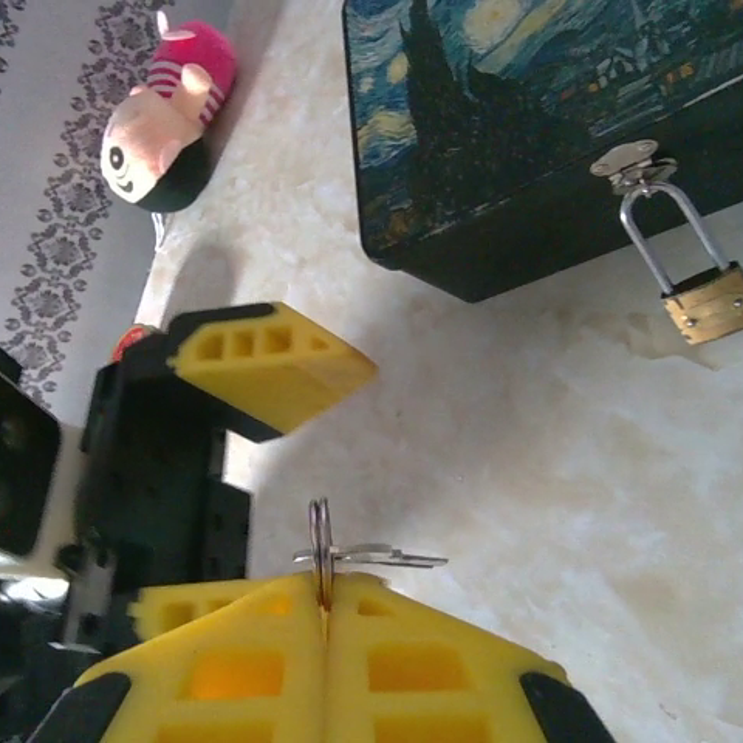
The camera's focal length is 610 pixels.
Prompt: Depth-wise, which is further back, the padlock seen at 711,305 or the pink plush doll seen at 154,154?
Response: the pink plush doll

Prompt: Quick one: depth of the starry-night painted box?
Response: 0.261 m

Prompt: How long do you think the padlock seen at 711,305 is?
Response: 0.073 m

